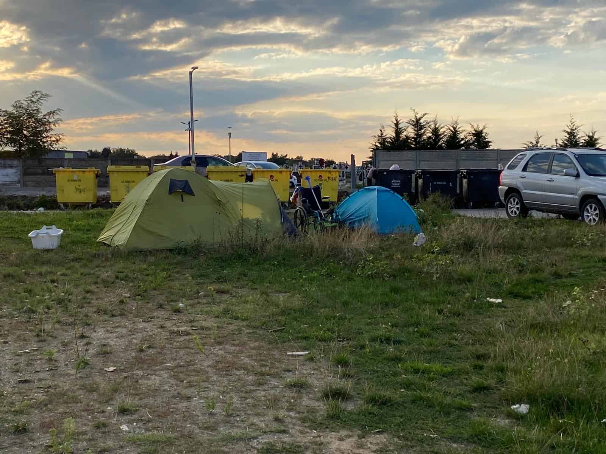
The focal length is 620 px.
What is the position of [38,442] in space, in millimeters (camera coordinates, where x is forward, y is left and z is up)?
(3816, 1630, -1331)

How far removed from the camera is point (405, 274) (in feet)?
29.7

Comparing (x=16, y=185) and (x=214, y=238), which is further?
(x=16, y=185)

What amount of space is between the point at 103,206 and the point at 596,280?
1671 cm

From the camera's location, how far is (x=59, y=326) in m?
6.58

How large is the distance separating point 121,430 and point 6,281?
5.74 m

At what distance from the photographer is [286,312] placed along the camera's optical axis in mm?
7070

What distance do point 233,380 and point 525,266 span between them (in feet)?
19.7

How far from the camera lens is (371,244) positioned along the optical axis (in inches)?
429

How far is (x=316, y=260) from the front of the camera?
10.2 m

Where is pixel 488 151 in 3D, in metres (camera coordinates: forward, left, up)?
(36.19, -10.83, 4.41)

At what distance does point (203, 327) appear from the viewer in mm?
6539

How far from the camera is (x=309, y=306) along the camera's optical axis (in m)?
7.30

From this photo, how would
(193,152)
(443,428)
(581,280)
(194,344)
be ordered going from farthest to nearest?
(193,152)
(581,280)
(194,344)
(443,428)

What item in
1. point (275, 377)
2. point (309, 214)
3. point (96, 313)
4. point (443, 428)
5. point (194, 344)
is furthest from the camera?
point (309, 214)

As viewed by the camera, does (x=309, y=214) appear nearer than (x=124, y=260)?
No

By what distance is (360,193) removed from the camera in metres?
13.6

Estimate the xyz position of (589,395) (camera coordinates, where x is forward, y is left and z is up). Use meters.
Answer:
(4.26, -1.97, -1.16)

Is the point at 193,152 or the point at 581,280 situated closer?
the point at 581,280

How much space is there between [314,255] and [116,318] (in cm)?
413

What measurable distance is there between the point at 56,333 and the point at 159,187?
223 inches

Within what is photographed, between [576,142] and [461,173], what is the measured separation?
2110 cm

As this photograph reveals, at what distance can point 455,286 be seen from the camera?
8.27m
